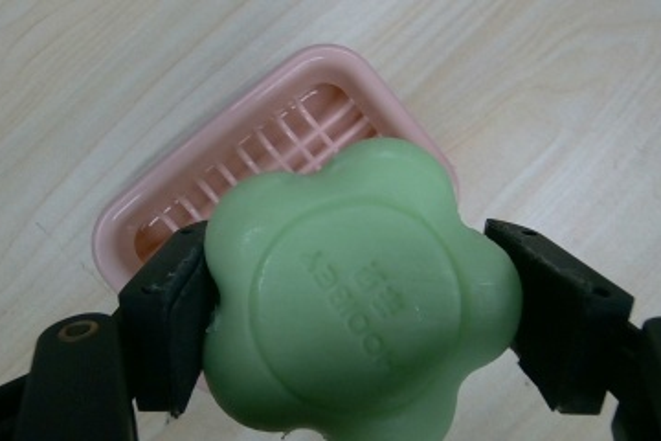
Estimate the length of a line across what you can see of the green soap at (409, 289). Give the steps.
Physical size ≈ 5.8 cm
Edge pixels: (219, 289), (518, 289)
Size in pixels = 518 − 219 = 299 px
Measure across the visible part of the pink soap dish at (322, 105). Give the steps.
Physical size ≈ 11.1 cm
Edge pixels: (109, 205), (400, 104)
Size in pixels = √((400 − 109)² + (205 − 104)²) = 308 px
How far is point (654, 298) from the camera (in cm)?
18.1
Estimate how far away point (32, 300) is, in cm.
16.9
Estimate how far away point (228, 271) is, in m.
0.073
